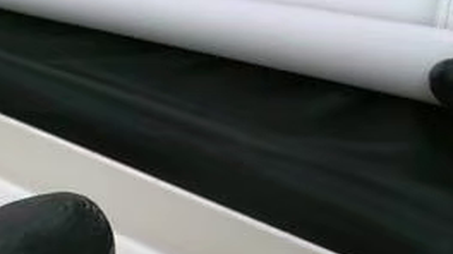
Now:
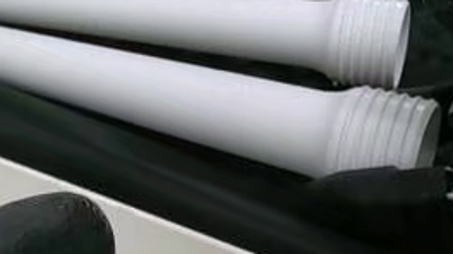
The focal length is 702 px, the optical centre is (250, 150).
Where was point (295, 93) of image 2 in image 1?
moved
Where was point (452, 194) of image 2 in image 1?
moved
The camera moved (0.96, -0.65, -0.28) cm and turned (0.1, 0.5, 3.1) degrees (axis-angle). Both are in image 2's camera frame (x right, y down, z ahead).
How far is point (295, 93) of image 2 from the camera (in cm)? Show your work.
In image 1: it moved, so can't triangulate
Depth by eye ≈ 29.9 cm
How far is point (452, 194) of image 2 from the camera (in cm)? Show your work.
In image 1: it moved, so can't triangulate
Depth by eye ≈ 24.2 cm
